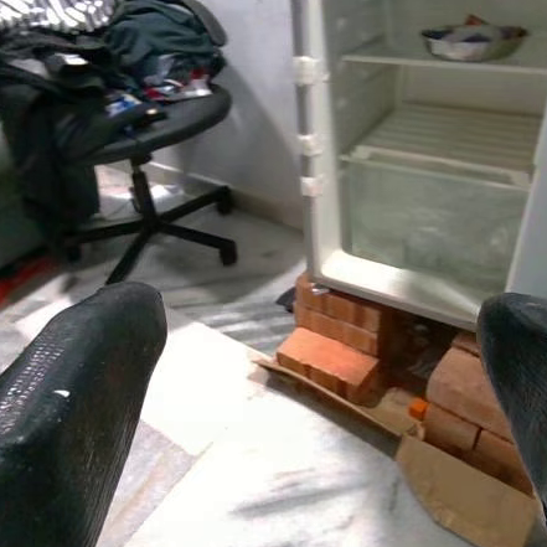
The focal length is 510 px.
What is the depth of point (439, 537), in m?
0.786
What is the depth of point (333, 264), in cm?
96.4
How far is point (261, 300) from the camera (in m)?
1.247
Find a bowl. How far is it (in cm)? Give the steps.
Location: (475, 39)
Edges: (424, 43), (522, 43)
Span in the image = 522 - 424 = 98 px
Real span ~ 13.5 cm
Depth = focal length * real span / span in the image = 510 * 13.5 / 98 = 70.3 cm
